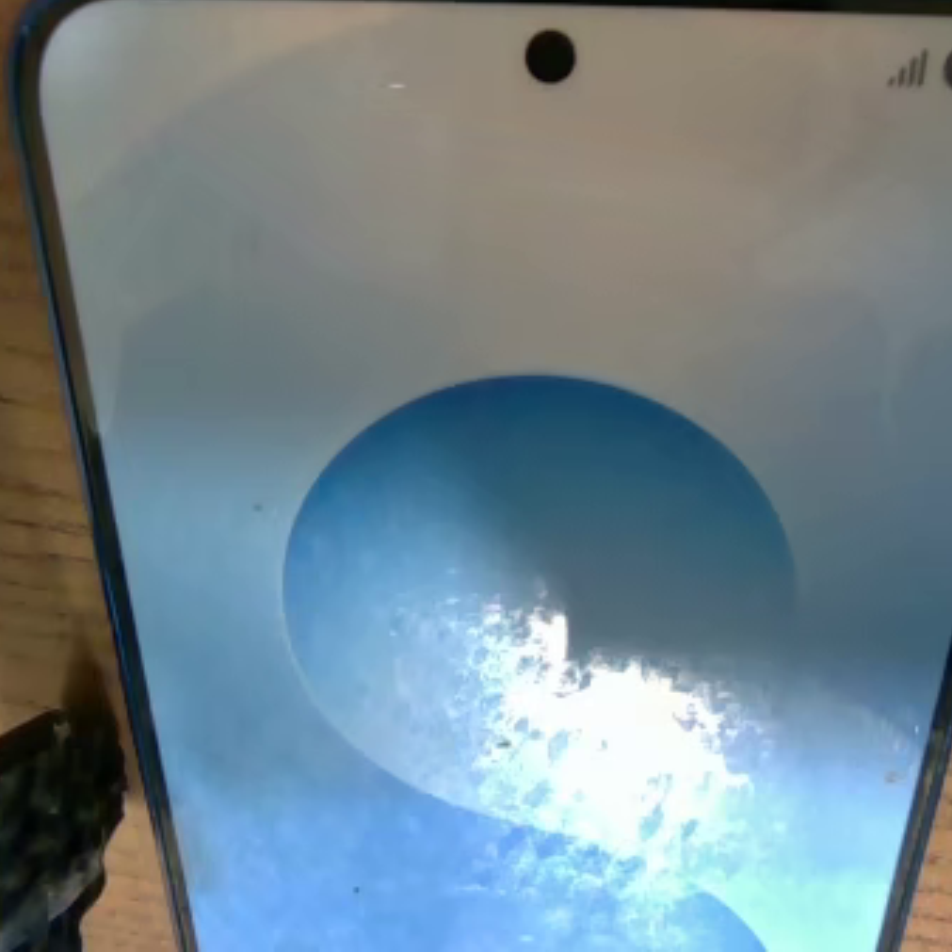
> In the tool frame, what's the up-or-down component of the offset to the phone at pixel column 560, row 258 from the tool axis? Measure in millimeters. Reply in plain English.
Go 54 millimetres up.
